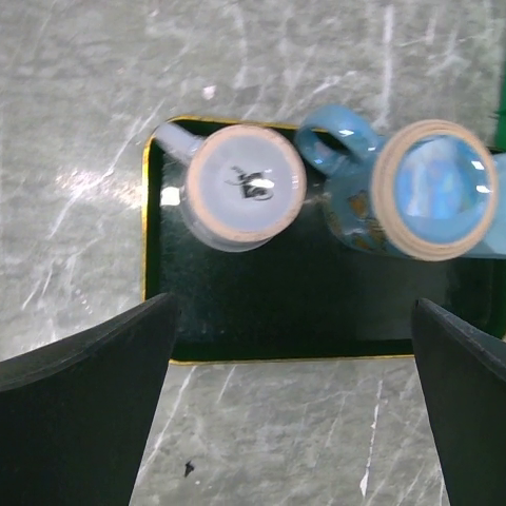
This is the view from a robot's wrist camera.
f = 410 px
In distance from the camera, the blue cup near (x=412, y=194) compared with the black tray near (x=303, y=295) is closer.
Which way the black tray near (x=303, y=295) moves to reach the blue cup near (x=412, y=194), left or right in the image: right.
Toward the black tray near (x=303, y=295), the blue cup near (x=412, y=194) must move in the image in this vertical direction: down.
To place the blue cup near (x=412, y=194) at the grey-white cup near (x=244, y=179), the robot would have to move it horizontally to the left in the image.
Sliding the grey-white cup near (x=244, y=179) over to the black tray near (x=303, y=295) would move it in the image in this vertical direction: down.
